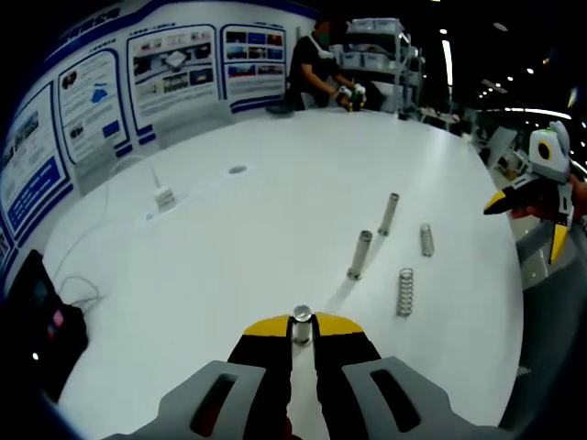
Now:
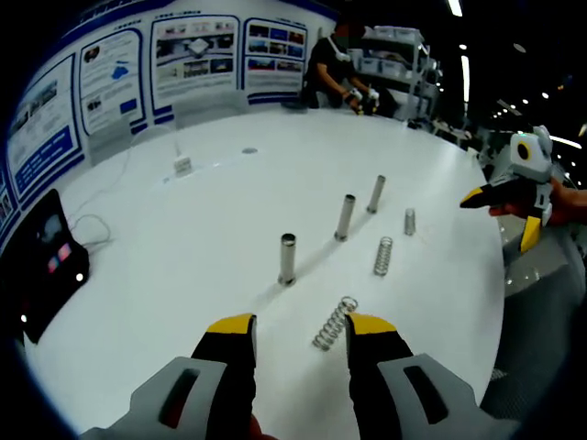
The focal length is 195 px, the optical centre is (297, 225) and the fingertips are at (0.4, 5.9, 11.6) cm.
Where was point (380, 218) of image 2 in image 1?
[393, 238]
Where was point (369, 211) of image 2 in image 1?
[381, 233]
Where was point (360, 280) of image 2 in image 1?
[384, 326]
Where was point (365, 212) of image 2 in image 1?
[377, 234]
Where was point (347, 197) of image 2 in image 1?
[362, 234]
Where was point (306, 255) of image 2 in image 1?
[318, 304]
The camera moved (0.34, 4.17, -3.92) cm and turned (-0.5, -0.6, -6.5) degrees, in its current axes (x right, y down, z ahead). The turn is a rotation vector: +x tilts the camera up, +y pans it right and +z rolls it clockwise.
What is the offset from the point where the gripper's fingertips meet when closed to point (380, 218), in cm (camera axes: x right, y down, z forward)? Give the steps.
Same point in image 1: (393, 238)
Lens distortion: too large to triangulate
Estimated depth ≈ 26.6 cm
Right of the camera ≈ 12.1 cm
Down from the camera ≈ -0.9 cm
Offset = (right, down, depth) − fingertips = (12.1, -0.9, 26.6) − (0.4, 5.9, 11.6) = (11.7, -6.8, 15.0) cm
Between the fingers? no
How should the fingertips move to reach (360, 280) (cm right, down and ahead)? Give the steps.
Same point in image 1: (384, 326)
Lens distortion: too large to triangulate
Estimated depth ≈ 18.5 cm
Right of the camera ≈ 6.5 cm
Down from the camera ≈ 5.7 cm
Offset = (right, down, depth) − fingertips = (6.5, 5.7, 18.5) − (0.4, 5.9, 11.6) = (6.1, -0.2, 6.9) cm
Between the fingers? no
